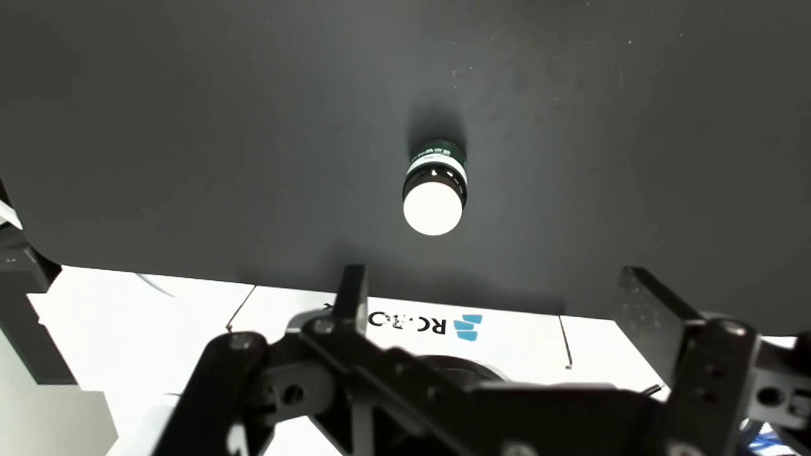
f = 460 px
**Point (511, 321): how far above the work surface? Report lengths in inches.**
Its height is 0.8 inches.

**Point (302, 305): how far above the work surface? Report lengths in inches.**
It's 1.2 inches up.

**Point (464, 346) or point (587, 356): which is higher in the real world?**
Point (464, 346) is higher.

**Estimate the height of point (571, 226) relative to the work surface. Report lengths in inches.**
It's 0.0 inches up.

